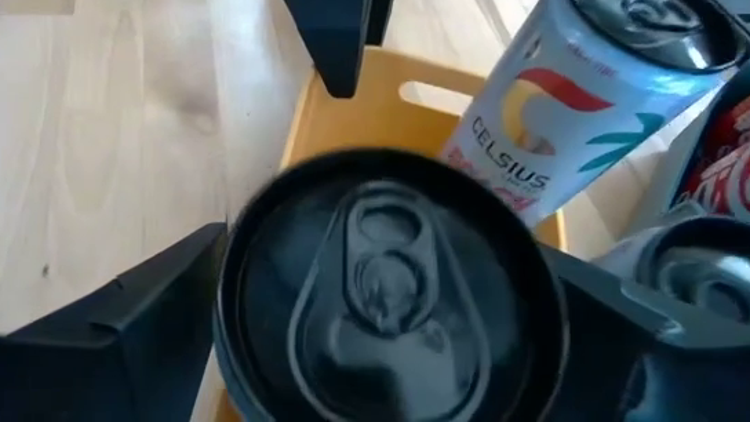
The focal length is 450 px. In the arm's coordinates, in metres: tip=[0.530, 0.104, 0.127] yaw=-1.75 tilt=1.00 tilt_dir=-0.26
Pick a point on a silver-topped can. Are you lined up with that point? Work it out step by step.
Silver-topped can: at (388, 287)
Going straight down, the gripper lands at: (357, 249)
Offset right in the image ≈ 0.000 m
Offset up in the image ≈ -0.018 m
Image right, in the arm's axes = (cos(yaw), sin(yaw)) = (cos(-1.75), sin(-1.75)) = (-0.178, -0.984)
Image up, in the arm's axes = (-sin(yaw), cos(yaw)) = (0.984, -0.178)
Move = offset right × image right + offset up × image up = 0.000 × (-0.178, -0.984) + (-0.018) × (0.984, -0.178) = (-0.018, 0.003) m
Goal = tip + move = (0.530, 0.104) + (-0.018, 0.003) = (0.512, 0.107) m
Length of the move = √((-0.018)² + 0.003²) = 0.018 m
Lined up (within 0.02 m)? 0.018 < 0.02, so yes
